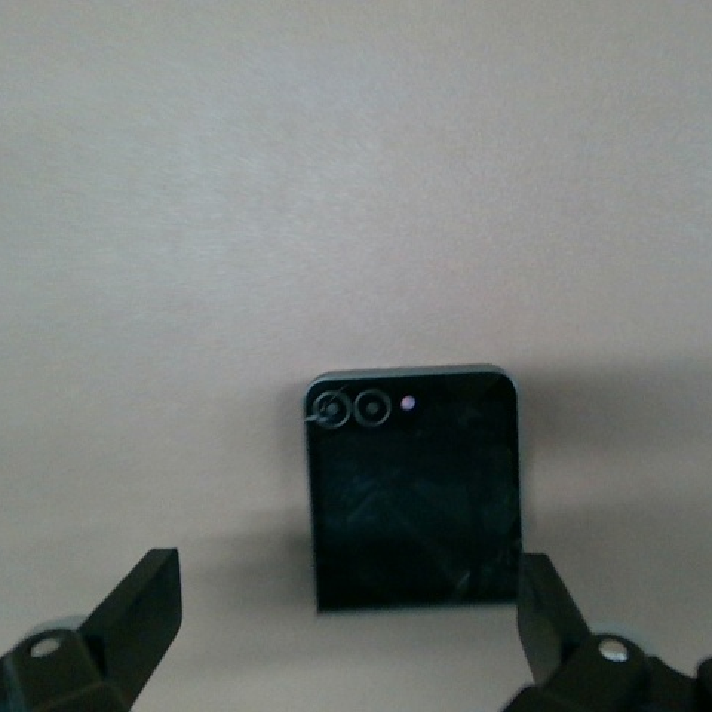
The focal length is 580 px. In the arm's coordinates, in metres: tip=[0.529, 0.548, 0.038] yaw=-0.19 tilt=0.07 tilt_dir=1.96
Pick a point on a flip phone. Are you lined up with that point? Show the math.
Flip phone: at (416, 487)
Spot straight below the gripper: (363, 526)
Offset right in the image ≈ 0.018 m
Offset up in the image ≈ 0.014 m
Image right, in the arm's axes = (cos(yaw), sin(yaw)) = (cos(-0.19), sin(-0.19)) = (0.982, -0.189)
Image up, in the arm's axes = (-sin(yaw), cos(yaw)) = (0.189, 0.982)
Move = offset right × image right + offset up × image up = 0.018 × (0.982, -0.189) + 0.014 × (0.189, 0.982) = (0.020, 0.010) m
Target = tip + move = (0.529, 0.548) + (0.020, 0.010) = (0.549, 0.558) m
Distance to move = √(0.020² + 0.010²) = 0.022 m
Lined up (within 0.02 m)? 0.022 ≥ 0.02, so no
